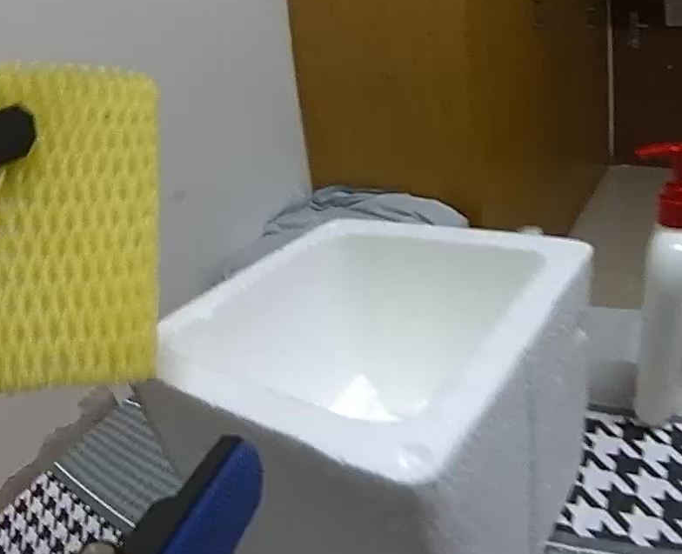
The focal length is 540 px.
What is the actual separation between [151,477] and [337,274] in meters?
0.23

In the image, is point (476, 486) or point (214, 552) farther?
point (476, 486)

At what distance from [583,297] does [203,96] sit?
1.31m

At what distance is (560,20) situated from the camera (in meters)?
2.03

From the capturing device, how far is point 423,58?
1361 mm

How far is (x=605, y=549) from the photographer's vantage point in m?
0.25

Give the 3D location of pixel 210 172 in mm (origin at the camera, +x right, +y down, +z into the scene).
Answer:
(-366, -280, 1420)

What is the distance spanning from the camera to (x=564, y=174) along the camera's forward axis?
2.31 meters

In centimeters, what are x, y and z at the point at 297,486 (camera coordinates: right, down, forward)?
(-1.8, 7.2, 17.6)

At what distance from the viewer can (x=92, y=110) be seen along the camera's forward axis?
0.17 meters

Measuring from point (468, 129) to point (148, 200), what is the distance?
4.301 feet

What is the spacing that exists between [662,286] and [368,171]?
4.568 feet

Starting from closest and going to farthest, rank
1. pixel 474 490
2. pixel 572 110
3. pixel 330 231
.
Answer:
pixel 474 490
pixel 330 231
pixel 572 110

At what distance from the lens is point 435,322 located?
12.45 inches

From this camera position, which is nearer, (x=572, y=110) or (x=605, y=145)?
(x=572, y=110)

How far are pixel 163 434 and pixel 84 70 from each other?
0.16m

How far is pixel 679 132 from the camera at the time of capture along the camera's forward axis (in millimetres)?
3056

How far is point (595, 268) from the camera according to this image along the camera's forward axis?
2117 millimetres

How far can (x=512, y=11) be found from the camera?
1.51 metres

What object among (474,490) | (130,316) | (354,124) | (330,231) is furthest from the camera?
(354,124)

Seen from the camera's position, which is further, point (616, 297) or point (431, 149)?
point (616, 297)

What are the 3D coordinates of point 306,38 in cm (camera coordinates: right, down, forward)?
(-13.9, -73.1, 154.7)

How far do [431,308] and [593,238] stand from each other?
2.41m
